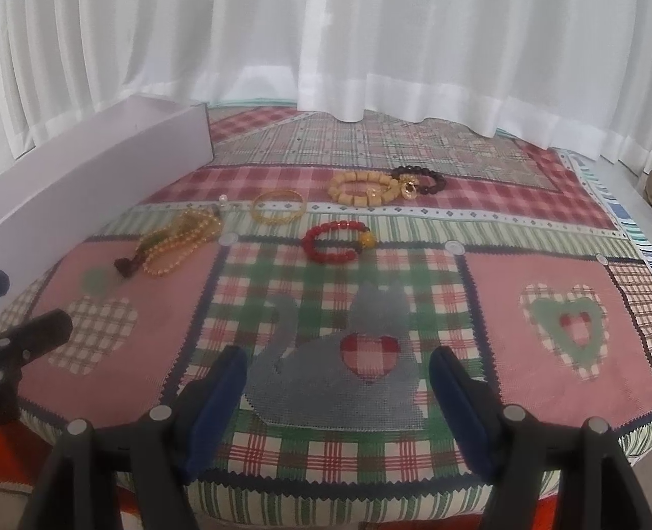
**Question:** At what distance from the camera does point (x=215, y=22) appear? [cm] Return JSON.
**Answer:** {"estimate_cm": 50.5}

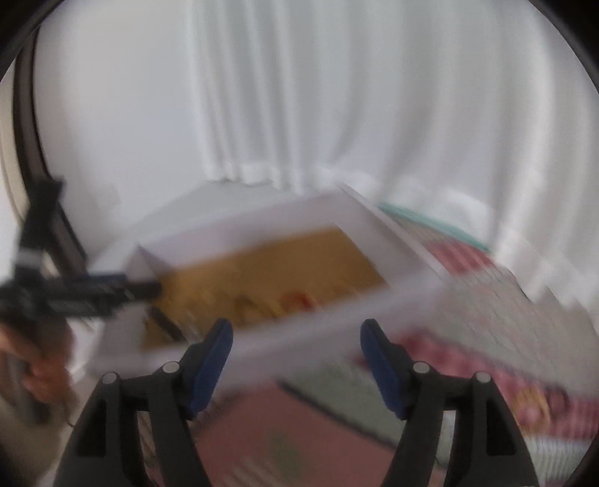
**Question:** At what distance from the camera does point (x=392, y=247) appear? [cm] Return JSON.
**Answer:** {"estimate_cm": 34.1}

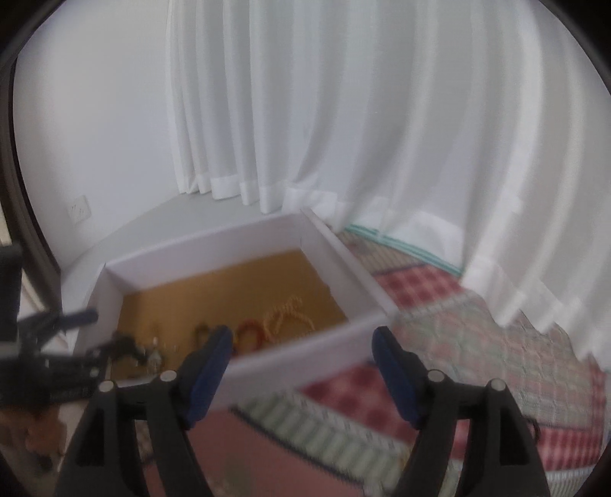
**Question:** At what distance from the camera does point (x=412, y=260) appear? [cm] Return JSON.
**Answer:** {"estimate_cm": 49.9}

